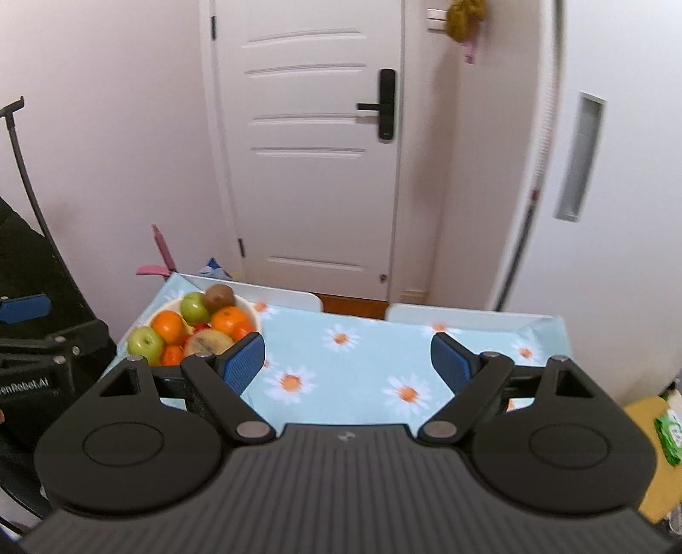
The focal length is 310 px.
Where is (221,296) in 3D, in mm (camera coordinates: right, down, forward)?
(-176, 50, 432)

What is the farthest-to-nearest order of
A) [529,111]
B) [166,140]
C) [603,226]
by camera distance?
[166,140] > [603,226] > [529,111]

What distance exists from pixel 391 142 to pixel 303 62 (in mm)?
467

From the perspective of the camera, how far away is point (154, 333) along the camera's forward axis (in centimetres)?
36.8

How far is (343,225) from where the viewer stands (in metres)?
1.414

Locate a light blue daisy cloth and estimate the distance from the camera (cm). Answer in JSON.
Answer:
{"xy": [342, 384], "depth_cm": 39.6}

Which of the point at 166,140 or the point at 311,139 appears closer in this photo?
the point at 166,140

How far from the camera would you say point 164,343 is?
378mm

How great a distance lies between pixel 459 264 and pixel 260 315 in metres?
0.576

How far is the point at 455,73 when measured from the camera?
3.133 feet

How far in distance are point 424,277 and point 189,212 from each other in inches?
43.65

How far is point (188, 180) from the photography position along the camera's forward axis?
46.30 inches

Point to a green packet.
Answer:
[668, 430]

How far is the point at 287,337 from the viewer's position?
46.3 centimetres

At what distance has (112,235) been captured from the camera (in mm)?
802

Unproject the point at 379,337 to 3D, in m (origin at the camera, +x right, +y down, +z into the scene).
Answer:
(0.051, 0.112, 0.462)

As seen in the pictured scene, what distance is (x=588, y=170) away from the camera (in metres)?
0.357

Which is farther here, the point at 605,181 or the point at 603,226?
the point at 603,226

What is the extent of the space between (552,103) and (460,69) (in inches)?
25.47
